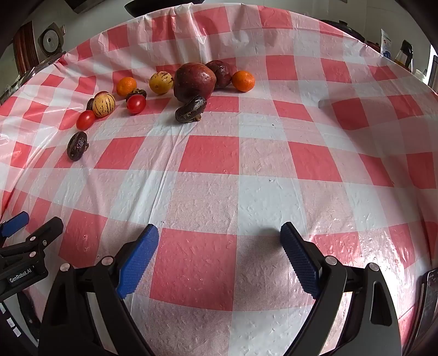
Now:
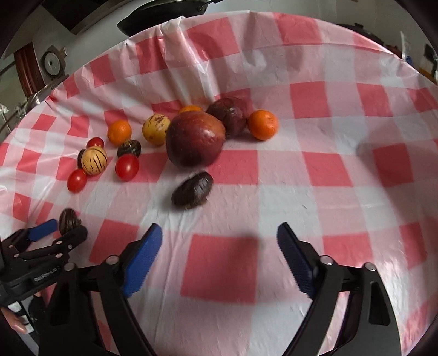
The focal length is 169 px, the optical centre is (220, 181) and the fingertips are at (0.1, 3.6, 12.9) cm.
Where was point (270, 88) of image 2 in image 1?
[250, 58]
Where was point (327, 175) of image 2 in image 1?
[293, 114]
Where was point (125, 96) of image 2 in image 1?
[134, 59]
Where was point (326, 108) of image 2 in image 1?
[294, 74]
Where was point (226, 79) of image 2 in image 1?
[218, 50]
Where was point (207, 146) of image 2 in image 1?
[204, 82]
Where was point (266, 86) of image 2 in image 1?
[247, 56]
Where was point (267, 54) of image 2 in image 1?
[250, 34]
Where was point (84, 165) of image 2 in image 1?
[95, 106]
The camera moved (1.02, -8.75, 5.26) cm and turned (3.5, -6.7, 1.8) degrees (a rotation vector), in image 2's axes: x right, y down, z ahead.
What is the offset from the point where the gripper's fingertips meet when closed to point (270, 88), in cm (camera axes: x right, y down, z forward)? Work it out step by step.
Match in image 1: (250, 58)
Lens distortion: too large to triangulate
Depth: about 20.2 cm
Right of the camera: about 7.0 cm
Down from the camera: about -13.0 cm
Offset = (right, down, depth) - fingertips = (7.0, -13.0, 20.2) - (0.1, 3.6, 12.9) = (6.9, -16.6, 7.3) cm
Would the fingertips close on that exact spot? no
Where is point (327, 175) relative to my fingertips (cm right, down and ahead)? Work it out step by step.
Match in image 1: (293, 114)
Lens distortion: too large to triangulate
Depth: about 16.5 cm
Right of the camera: about 12.3 cm
Down from the camera: about -0.7 cm
Offset = (right, down, depth) - fingertips = (12.3, -0.7, 16.5) - (0.1, 3.6, 12.9) = (12.2, -4.3, 3.6) cm
Would the fingertips close on that exact spot? no
